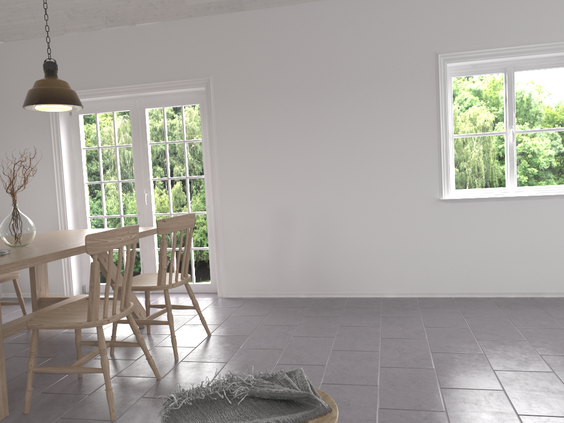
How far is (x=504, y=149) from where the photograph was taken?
4.26m

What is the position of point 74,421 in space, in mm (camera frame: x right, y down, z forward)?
(-993, 1001, 2334)

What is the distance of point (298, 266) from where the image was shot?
4.50 metres

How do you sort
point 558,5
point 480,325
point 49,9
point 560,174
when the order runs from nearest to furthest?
point 480,325, point 558,5, point 560,174, point 49,9

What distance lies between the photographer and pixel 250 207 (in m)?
4.56

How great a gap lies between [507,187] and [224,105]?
263 cm

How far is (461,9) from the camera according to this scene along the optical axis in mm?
4055

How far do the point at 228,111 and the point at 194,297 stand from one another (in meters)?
1.88

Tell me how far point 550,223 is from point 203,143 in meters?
3.18

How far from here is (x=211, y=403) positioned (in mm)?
1361

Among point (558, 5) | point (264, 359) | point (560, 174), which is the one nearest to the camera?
point (264, 359)

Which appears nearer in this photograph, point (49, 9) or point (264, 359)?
point (264, 359)

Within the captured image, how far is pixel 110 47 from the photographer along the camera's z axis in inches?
186

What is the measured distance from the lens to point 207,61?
4.54 meters

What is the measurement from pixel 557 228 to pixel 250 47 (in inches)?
120

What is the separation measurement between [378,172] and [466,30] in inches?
53.9

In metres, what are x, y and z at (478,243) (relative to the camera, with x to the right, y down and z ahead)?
(1.68, 0.27, 4.16)

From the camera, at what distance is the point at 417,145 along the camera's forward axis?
4207 millimetres

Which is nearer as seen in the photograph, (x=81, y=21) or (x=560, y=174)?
(x=560, y=174)

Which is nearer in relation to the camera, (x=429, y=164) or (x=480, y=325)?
(x=480, y=325)

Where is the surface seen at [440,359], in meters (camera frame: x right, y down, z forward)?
(0.93, 0.87, 2.85)

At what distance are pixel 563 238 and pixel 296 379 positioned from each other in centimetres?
342

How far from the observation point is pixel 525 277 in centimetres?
411
